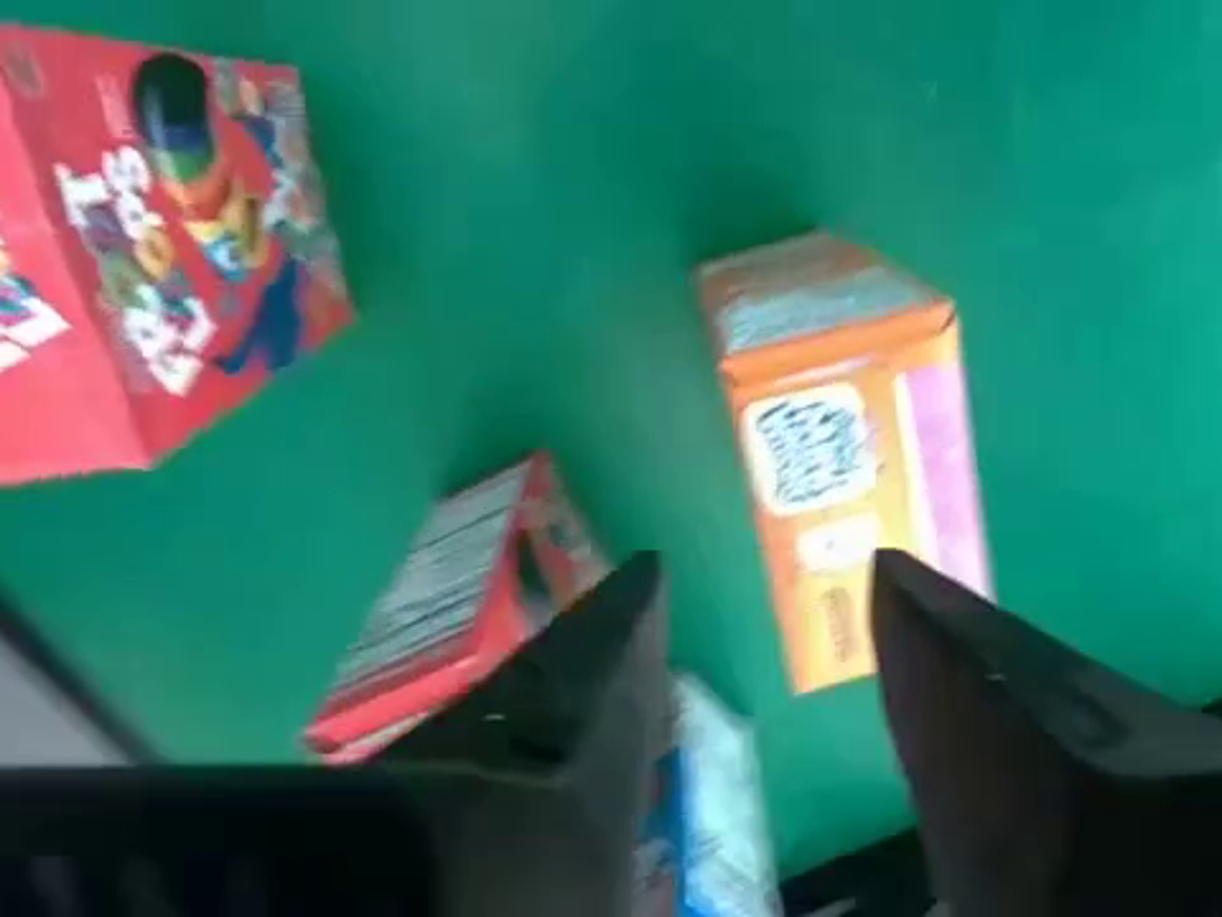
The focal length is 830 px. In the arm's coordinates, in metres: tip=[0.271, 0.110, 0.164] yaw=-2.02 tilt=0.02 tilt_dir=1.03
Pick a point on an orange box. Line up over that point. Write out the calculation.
Orange box: at (833, 332)
Spot straight below the gripper: (775, 474)
Offset right in the image ≈ 0.010 m
Offset up in the image ≈ 0.026 m
Image right, in the arm's axes = (cos(yaw), sin(yaw)) = (cos(-2.02), sin(-2.02)) = (-0.434, -0.901)
Image up, in the arm's axes = (-sin(yaw), cos(yaw)) = (0.901, -0.434)
Move = offset right × image right + offset up × image up = 0.010 × (-0.434, -0.901) + 0.026 × (0.901, -0.434) = (0.019, -0.020) m
Target = tip + move = (0.271, 0.110) + (0.019, -0.020) = (0.290, 0.090) m
Length of the move = √(0.019² + (-0.020)²) = 0.028 m
Lined up before the move (within 0.02 m)? 0.028 ≥ 0.02, so no
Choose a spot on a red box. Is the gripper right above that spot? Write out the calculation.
Red box: at (120, 284)
Spot straight below the gripper: (775, 474)
Offset right in the image ≈ -0.115 m
Offset up in the image ≈ 0.033 m
Image right, in the arm's axes = (cos(yaw), sin(yaw)) = (cos(-2.02), sin(-2.02)) = (-0.434, -0.901)
Image up, in the arm's axes = (-sin(yaw), cos(yaw)) = (0.901, -0.434)
Move = offset right × image right + offset up × image up = -0.115 × (-0.434, -0.901) + 0.033 × (0.901, -0.434) = (0.080, 0.089) m
Target = tip + move = (0.271, 0.110) + (0.080, 0.089) = (0.351, 0.199) m
Length of the move = √(0.080² + 0.089²) = 0.120 m
Lined up (within 0.02 m)? 0.120 ≥ 0.02, so no
